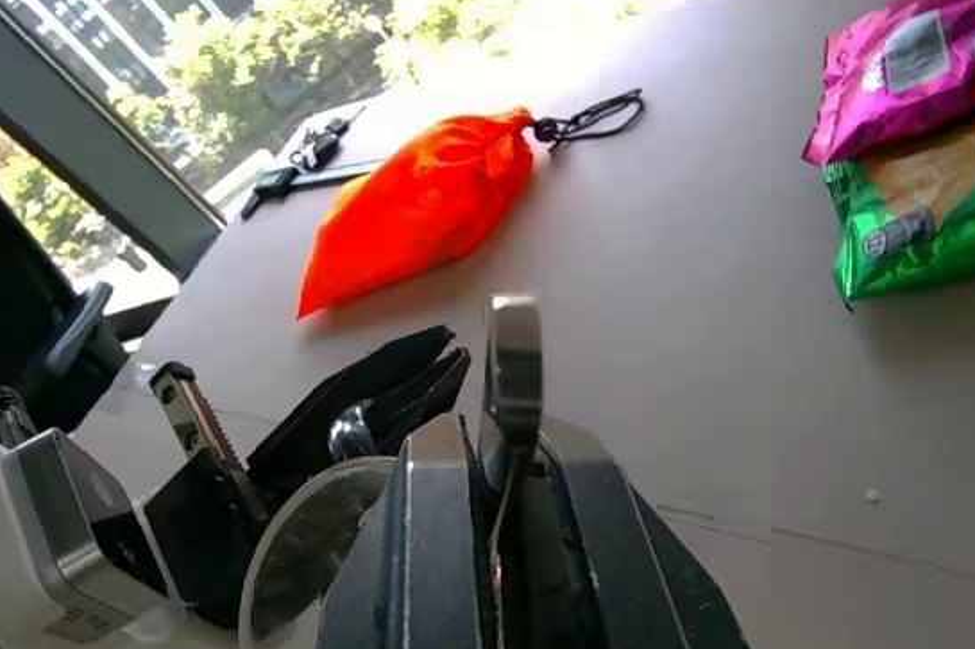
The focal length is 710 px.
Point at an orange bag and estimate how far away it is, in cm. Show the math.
Location: (405, 220)
Opposite edges: (301, 292), (523, 139)
Size in the image = √((523 − 301)² + (292 − 139)²) = 270 px
True size ≈ 19.6 cm
Depth = focal length × true size / size in the image = 710 × 19.6 / 270 = 51.5 cm
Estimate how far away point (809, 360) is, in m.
0.29
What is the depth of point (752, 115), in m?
0.40
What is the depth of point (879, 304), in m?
0.29
